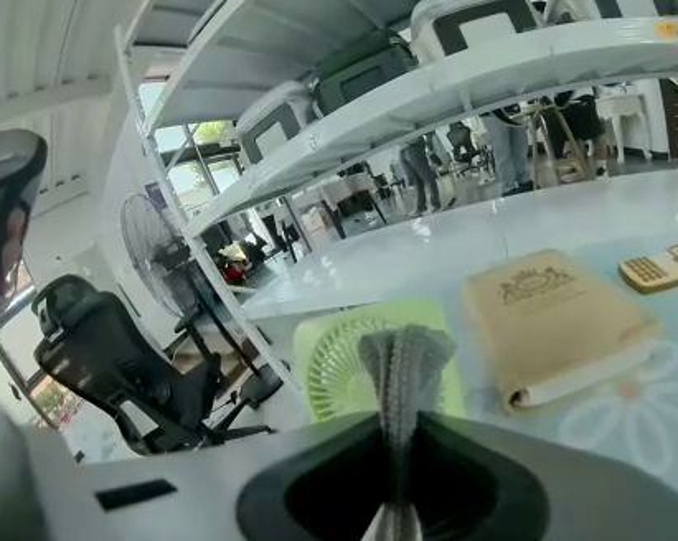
the spot at (594,160) depth estimate:
147.0 cm.
estimated depth of the spot at (268,119):
73.1 cm.
lens-to-spot at (494,256) distance:
46.2 cm.
estimated depth of the spot at (380,93):
39.6 cm.
